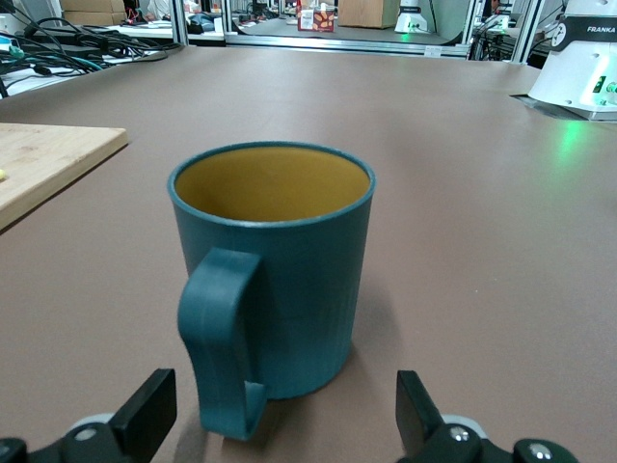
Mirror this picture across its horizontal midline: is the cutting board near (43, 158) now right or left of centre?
left
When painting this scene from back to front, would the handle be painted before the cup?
no
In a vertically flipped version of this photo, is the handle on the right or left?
left
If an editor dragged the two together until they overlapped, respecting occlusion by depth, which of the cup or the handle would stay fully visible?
the handle
